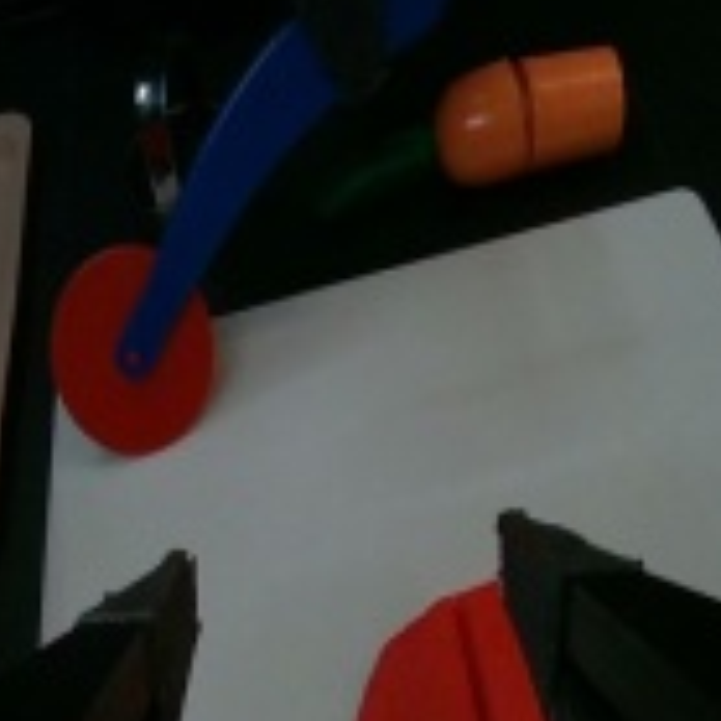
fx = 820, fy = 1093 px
Along the viewing direction, how far away is the point at (184, 448)? -> 31.8 cm
I'm wondering how far the point at (692, 495) is from the point at (293, 630). -> 14.2 cm
how far apart the point at (184, 448) and the point at (464, 132) -> 15.5 cm
Compare the point at (464, 132) with the point at (293, 630): which one is closer to the camera? -> the point at (293, 630)
The point at (692, 495) — depth? -> 28.1 cm
